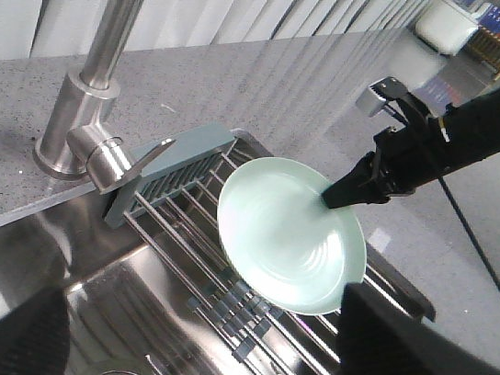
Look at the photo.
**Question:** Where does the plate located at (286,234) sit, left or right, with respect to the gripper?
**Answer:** Right, judging by the image.

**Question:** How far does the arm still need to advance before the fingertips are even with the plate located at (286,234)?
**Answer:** Close to 33.6 cm.

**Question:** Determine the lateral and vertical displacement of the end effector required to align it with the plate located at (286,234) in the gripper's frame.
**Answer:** Go 9.1 cm right and 14.2 cm down.

